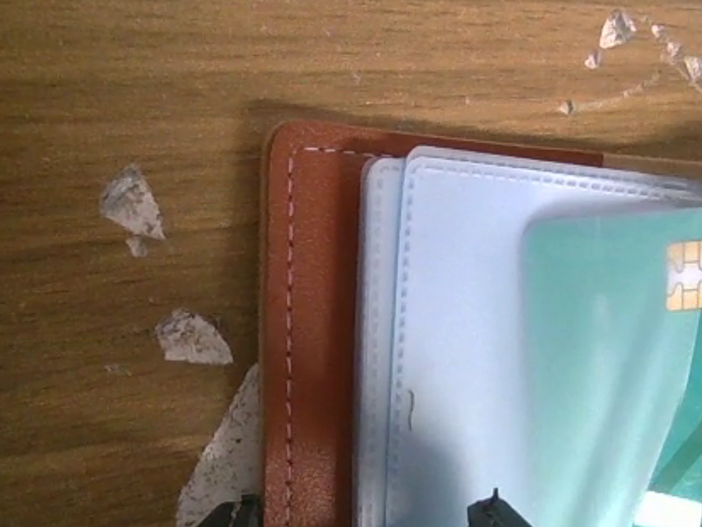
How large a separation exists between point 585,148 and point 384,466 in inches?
2.44

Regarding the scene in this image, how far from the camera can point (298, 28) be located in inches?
3.61

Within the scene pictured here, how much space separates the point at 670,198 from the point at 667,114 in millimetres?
18

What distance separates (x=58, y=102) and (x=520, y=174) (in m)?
0.06

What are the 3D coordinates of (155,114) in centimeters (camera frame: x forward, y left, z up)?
(8.6, 2.5, 1.9)

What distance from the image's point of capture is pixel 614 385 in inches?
4.19

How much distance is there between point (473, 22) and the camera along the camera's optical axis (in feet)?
0.34

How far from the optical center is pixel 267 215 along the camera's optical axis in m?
0.09

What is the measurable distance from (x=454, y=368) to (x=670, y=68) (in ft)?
0.22

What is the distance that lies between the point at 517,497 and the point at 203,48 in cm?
8.0

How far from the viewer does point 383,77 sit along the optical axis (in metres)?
0.10

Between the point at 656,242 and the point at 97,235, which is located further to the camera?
the point at 656,242

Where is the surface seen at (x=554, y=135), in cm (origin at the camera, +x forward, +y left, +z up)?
(11.0, -3.3, 2.1)

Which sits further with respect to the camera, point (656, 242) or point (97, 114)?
point (656, 242)

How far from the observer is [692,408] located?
108 millimetres

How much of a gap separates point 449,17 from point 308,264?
4.3cm

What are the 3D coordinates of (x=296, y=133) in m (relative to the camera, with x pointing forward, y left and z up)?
(0.090, 0.007, 0.017)

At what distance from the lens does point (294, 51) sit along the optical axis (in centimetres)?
9.2

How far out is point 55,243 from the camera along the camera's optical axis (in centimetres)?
8.2

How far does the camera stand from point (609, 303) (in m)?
0.10

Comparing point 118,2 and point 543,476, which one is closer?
point 118,2
